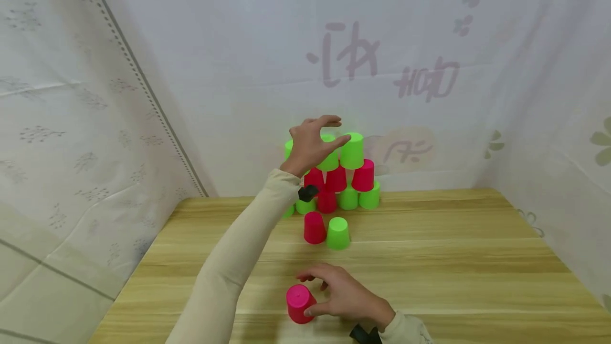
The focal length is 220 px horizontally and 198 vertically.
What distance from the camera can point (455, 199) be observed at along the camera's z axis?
0.657 metres

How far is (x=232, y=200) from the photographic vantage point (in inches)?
27.40

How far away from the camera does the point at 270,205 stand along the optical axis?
342mm

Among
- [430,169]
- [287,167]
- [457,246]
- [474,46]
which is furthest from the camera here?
[430,169]

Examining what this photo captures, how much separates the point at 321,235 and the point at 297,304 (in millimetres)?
197

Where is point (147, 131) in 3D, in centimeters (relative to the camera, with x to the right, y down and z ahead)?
(-41.0, -11.2, 55.6)

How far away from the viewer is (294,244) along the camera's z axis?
0.567 metres

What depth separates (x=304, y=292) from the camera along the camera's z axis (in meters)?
0.407

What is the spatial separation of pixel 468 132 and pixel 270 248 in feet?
1.957

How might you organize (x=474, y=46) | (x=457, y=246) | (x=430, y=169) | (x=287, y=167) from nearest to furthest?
1. (x=287, y=167)
2. (x=474, y=46)
3. (x=457, y=246)
4. (x=430, y=169)

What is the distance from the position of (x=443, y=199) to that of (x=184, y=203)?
31.27 inches

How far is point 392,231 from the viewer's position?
60.1 centimetres

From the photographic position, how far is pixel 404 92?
0.499 m

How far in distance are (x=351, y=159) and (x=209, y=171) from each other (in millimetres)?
400

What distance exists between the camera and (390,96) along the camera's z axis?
50.2 centimetres

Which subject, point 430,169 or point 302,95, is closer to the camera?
point 302,95

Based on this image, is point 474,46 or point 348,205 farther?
point 348,205

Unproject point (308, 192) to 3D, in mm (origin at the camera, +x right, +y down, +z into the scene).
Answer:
(-6, 43, 413)

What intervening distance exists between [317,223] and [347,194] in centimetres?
13.4

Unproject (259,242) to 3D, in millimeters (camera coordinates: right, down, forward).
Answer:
(-77, 115, 327)

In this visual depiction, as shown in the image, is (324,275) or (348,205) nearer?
(324,275)

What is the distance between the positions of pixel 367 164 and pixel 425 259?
0.285 metres

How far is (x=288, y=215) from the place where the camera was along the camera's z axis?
645mm
